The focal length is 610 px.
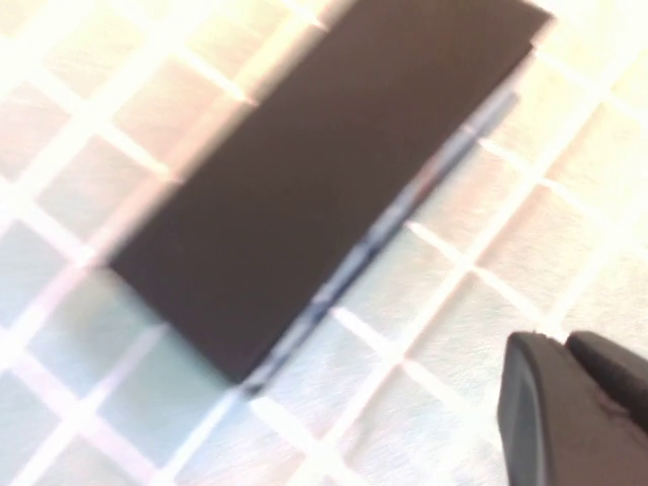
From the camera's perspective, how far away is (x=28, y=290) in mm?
259

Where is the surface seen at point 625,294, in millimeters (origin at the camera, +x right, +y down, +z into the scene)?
(123, 17, 248)

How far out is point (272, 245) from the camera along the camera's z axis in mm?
221

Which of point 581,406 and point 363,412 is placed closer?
point 581,406

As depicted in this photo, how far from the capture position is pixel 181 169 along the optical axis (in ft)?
0.882

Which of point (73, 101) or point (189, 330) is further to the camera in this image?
point (73, 101)

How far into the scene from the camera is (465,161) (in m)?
0.265

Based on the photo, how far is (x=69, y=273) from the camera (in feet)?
0.853

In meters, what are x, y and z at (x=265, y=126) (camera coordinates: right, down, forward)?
(-0.021, -0.048, 0.233)

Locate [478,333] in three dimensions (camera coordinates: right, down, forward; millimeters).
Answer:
(64, 33, 247)

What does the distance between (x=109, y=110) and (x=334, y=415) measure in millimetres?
166

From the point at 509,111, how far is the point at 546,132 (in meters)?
0.018

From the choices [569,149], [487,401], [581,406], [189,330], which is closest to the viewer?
[581,406]

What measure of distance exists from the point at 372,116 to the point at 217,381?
4.76 inches

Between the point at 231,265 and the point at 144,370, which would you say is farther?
the point at 144,370

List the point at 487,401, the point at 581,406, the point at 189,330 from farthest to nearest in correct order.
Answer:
the point at 487,401 > the point at 189,330 > the point at 581,406

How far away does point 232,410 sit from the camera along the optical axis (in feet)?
0.800

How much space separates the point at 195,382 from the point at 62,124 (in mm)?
131

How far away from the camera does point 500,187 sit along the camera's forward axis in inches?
10.29

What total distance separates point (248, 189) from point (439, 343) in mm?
98

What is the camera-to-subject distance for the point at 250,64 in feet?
0.919

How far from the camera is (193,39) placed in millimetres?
283

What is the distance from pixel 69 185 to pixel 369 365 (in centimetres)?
15.1
